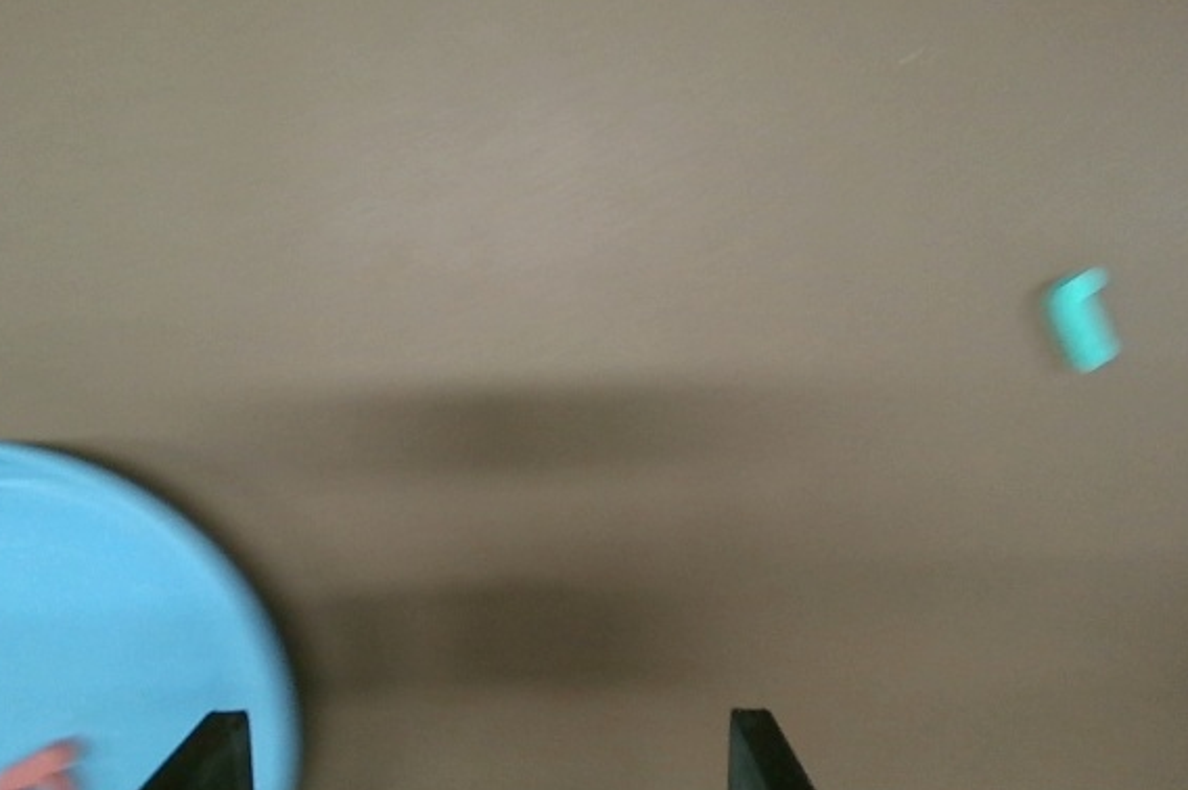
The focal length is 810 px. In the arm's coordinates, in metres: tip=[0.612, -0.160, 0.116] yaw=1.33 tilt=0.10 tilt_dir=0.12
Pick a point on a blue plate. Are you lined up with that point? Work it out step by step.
Blue plate: at (51, 609)
Spot straight below the gripper: (502, 536)
Offset right in the picture ≈ -0.153 m
Offset up in the picture ≈ -0.018 m
Picture right, in the arm's axes = (cos(yaw), sin(yaw)) = (cos(1.33), sin(1.33)) = (0.238, 0.971)
Picture up, in the arm's axes = (-sin(yaw), cos(yaw)) = (-0.971, 0.238)
Move = offset right * picture right + offset up * picture up = -0.153 * (0.238, 0.971) + (-0.018) * (-0.971, 0.238) = (-0.019, -0.153) m
Target = tip + move = (0.612, -0.160) + (-0.019, -0.153) = (0.593, -0.313) m
Length of the move = sqrt((-0.019)^2 + (-0.153)^2) = 0.154 m
Lined up (within 0.02 m)? 0.154 >= 0.02, so no
